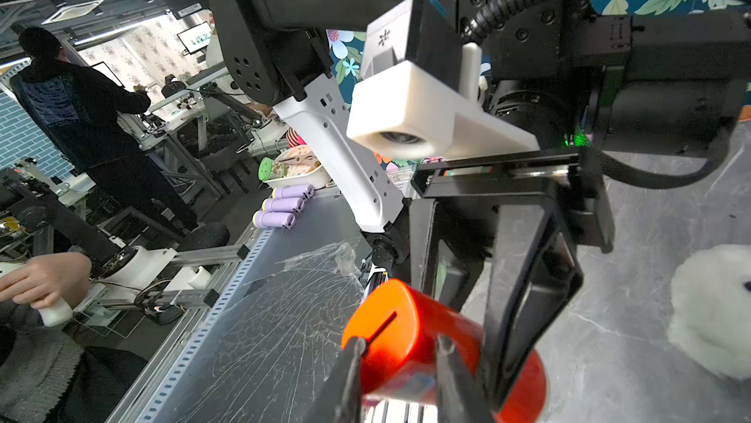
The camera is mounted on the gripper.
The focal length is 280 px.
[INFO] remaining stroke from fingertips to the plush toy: 11.2cm
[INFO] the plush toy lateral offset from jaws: right: 29.2cm
